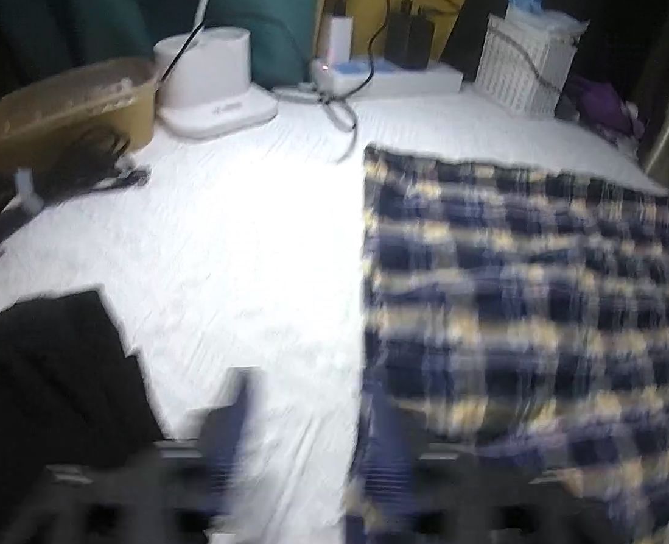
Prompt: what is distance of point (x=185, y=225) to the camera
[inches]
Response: 8.5 inches

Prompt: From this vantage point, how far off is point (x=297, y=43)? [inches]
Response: 13.0 inches

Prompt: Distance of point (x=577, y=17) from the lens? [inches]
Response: 12.2 inches

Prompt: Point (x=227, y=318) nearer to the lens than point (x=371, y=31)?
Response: yep

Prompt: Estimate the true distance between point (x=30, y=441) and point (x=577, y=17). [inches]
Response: 24.1 inches

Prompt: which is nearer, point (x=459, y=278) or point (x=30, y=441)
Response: point (x=30, y=441)

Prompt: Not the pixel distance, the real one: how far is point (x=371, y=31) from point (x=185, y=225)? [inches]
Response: 12.9 inches

